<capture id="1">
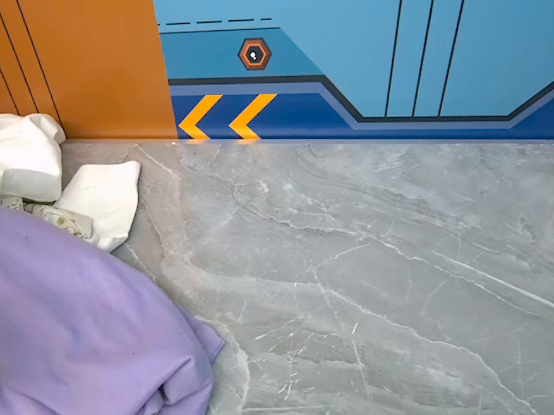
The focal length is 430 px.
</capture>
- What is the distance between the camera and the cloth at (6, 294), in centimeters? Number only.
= 33.6
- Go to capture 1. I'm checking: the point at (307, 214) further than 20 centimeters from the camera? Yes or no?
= yes
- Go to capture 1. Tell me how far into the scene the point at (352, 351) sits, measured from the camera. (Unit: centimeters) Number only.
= 38.0
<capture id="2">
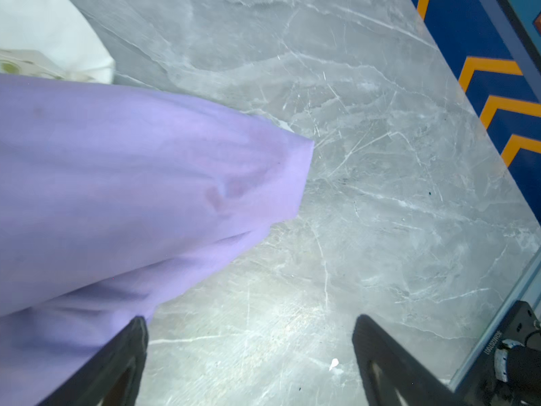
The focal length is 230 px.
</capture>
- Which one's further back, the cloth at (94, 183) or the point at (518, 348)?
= point at (518, 348)
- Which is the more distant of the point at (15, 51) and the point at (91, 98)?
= point at (15, 51)
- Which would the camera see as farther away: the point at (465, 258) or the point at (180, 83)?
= point at (465, 258)
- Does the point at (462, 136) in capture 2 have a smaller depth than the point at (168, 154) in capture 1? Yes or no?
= yes
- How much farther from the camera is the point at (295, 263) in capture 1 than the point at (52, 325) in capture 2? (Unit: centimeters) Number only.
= 32.1
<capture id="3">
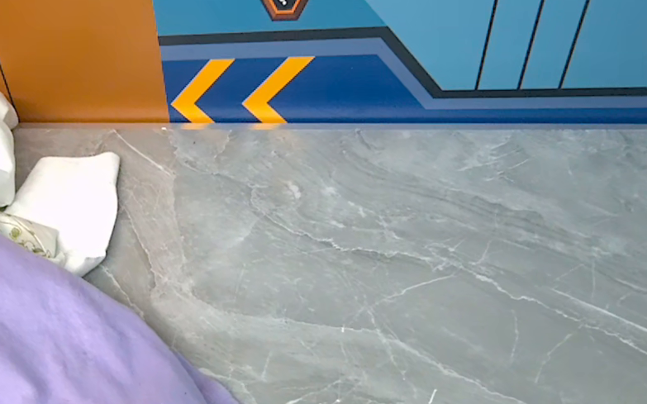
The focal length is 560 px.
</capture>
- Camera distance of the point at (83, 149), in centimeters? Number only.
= 56.8
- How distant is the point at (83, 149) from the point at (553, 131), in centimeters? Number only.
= 46.0
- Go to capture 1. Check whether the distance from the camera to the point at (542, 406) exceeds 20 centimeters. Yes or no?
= yes
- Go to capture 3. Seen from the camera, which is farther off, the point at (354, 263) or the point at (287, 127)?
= point at (287, 127)
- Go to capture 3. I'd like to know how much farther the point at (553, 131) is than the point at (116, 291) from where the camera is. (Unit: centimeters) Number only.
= 17.9
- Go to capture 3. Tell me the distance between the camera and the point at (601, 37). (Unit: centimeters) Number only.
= 59.9
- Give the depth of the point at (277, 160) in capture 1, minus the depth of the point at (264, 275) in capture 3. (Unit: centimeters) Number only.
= 15.8
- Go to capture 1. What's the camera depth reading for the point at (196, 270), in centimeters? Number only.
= 45.0
